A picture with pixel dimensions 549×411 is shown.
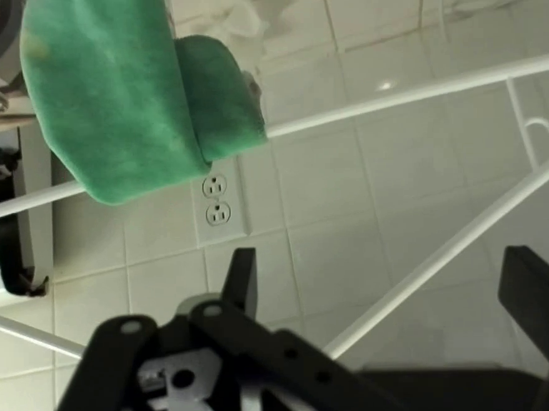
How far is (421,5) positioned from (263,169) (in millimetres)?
295

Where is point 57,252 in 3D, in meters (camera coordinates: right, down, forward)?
(-0.295, 0.064, 0.640)

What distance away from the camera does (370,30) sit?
613 millimetres

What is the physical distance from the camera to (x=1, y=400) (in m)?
0.602

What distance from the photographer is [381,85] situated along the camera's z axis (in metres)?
0.592

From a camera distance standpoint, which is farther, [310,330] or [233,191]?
[233,191]

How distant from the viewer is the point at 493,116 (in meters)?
0.535

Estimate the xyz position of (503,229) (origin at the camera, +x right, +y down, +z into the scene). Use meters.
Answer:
(0.252, 0.027, 0.494)

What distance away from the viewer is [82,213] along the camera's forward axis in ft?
2.117

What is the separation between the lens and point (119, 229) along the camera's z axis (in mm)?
622

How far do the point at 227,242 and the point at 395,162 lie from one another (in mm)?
228

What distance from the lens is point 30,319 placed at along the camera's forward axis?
62.3 centimetres

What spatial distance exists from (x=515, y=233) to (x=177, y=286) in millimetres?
401

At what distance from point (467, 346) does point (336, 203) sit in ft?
0.700

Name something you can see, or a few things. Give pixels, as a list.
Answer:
- hanger [418, 94]
- towel [106, 91]

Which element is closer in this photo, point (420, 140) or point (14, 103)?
point (14, 103)

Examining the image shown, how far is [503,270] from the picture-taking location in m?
0.156

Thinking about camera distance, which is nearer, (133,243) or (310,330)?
(310,330)
